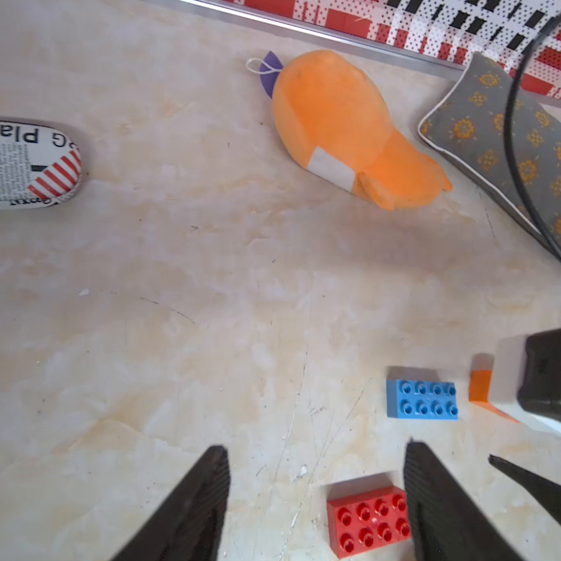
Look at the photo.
the red brick at (368, 521) in-plane gripper correction (inches): 1.6 to the right, 7.1 down
fingertip plane to the red brick at (368, 521) (inches): 3.2
